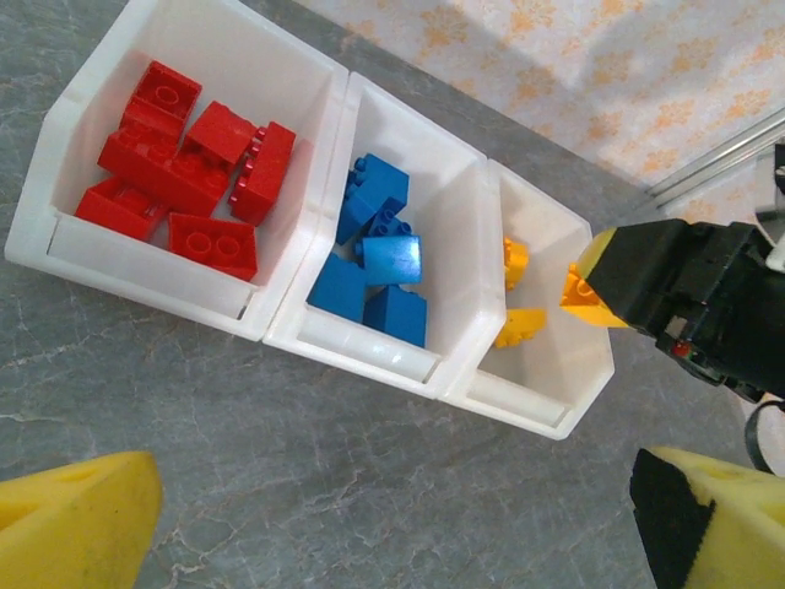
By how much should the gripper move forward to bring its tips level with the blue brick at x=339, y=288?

19.7 cm

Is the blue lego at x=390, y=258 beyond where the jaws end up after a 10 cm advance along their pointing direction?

Yes

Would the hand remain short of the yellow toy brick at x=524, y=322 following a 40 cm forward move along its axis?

No

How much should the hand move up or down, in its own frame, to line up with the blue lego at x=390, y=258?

Down 4.4 cm

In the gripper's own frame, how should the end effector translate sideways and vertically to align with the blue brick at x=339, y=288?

Left 3.3 cm, down 5.2 cm

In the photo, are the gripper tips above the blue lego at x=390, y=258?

No

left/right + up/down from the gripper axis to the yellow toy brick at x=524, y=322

Right 10.4 cm, down 11.4 cm

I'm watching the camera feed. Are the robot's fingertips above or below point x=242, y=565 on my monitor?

Above

